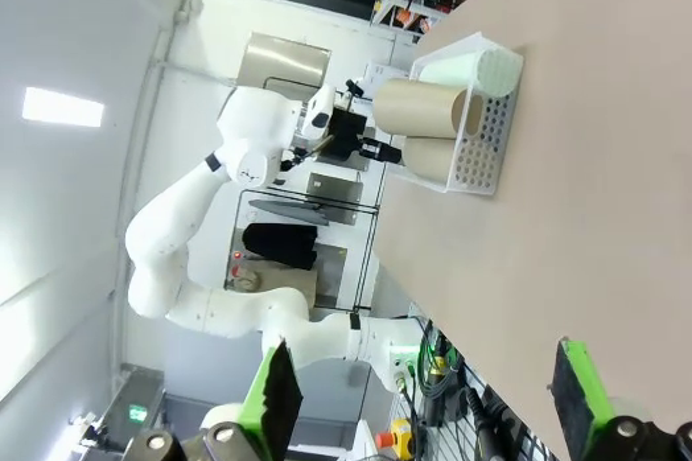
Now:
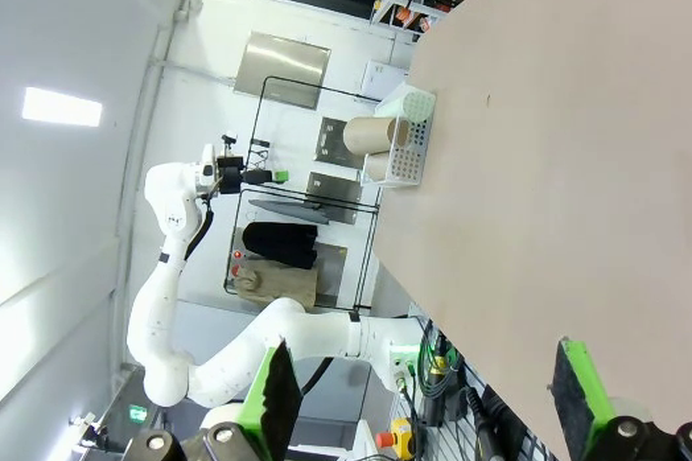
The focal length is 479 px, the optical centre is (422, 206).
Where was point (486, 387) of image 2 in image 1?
[486, 387]
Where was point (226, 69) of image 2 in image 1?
[226, 70]
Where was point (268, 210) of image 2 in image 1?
[268, 211]
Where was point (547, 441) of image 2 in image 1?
[547, 441]
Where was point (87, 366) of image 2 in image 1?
[87, 366]
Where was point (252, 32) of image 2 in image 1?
[253, 33]
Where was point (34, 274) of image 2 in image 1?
[35, 274]
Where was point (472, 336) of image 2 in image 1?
[472, 337]
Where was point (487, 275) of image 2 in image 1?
[487, 275]
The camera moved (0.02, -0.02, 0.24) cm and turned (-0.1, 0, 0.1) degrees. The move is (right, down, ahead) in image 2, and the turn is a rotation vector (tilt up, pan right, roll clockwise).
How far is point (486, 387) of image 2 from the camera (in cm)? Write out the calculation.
Same point in image 1: (486, 387)
Lens distortion: too large to triangulate
Depth by eye ≈ 79.6 cm
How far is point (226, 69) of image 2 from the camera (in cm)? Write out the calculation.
Same point in image 1: (226, 70)
Lens distortion: too large to triangulate
Depth by eye ≈ 382.1 cm
